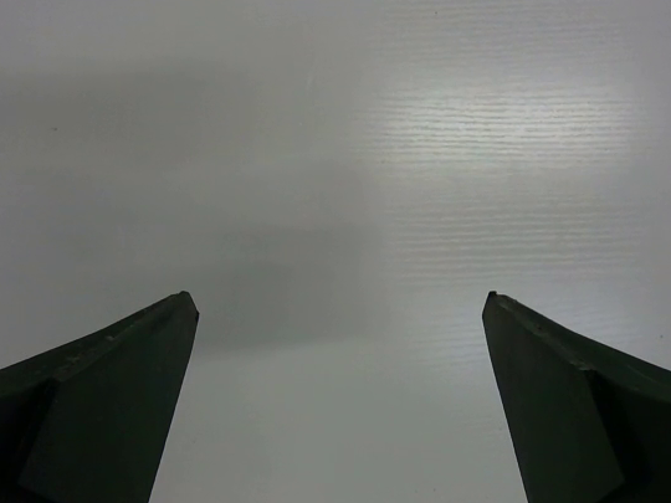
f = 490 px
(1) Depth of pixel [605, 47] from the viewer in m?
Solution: Roughly 0.235 m.
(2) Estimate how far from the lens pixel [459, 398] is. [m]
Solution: Roughly 0.280 m.
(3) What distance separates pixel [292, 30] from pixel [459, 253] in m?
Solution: Roughly 0.140 m.
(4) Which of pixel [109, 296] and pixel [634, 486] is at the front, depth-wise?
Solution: Pixel [634, 486].
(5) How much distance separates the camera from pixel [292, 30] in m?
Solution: Roughly 0.229 m.
